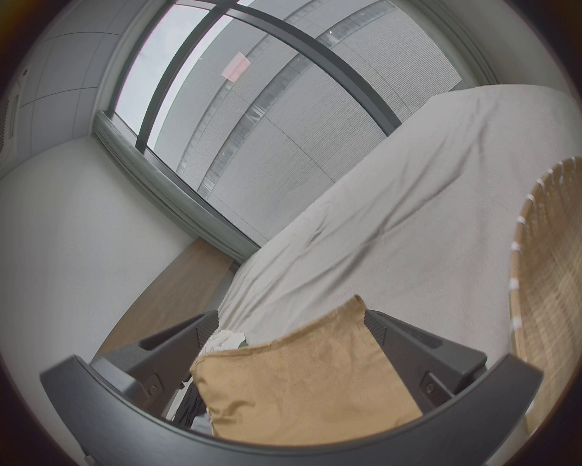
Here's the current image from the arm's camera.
* **which nearer the spot at x=330, y=179 vs the spot at x=418, y=208:** The spot at x=418, y=208.
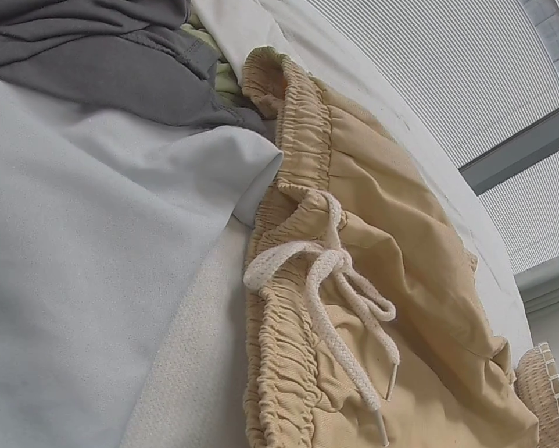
* **which nearer the spot at x=363, y=391 vs the spot at x=180, y=74:** The spot at x=363, y=391.
